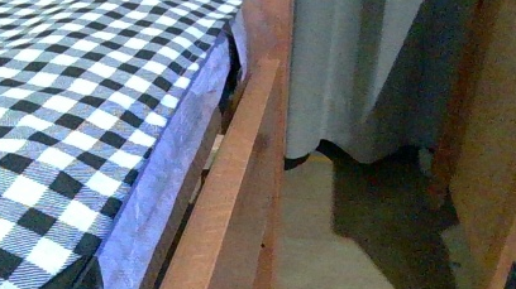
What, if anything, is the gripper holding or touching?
No gripper is clearly visible holding or touching anything.
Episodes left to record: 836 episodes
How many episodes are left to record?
836 episodes
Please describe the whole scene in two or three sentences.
A black and white checked cover lies over a padded surface with a bluish side on the left, bordered by a brown wooden rail. A pale grey curtain hangs in the background above a beige floor that is partly in shadow. Another brown wooden surface stands along the right edge.
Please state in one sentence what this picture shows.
The picture shows the edge of a wooden-framed bed with a black and white checked cover, beside a pale curtain and a narrow area of floor.
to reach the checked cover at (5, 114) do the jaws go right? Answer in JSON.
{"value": false}
